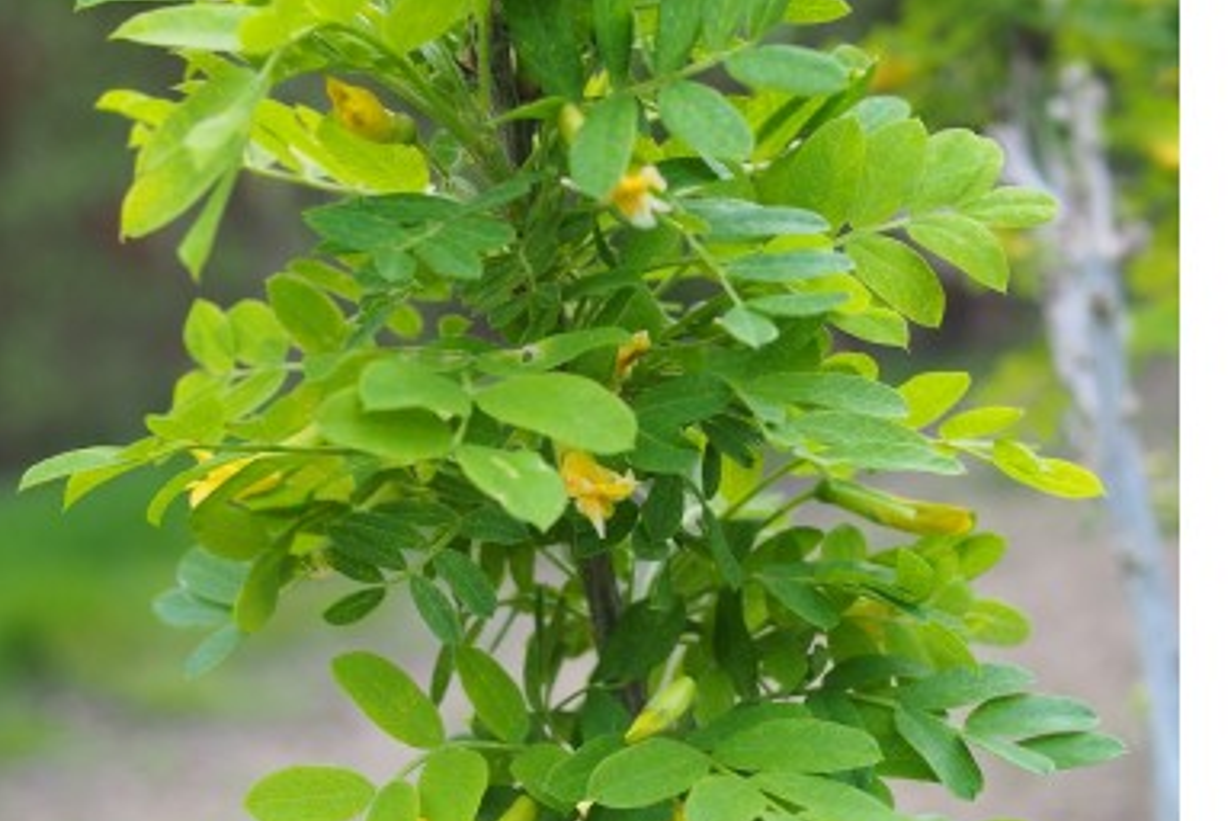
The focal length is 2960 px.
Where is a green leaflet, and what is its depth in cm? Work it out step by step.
Position in the image: (389, 697)
Endpoints: (334, 659), (440, 742)
Span in pixels = sqrt((440 - 334)^2 + (742 - 659)^2) = 135 px
True span: about 2.1 cm
Distance from the camera = focal length * true span / span in pixels = 2960 * 2.1 / 135 = 46.0 cm
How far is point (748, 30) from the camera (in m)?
0.432
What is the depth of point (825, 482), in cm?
49.4
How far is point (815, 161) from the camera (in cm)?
45.7
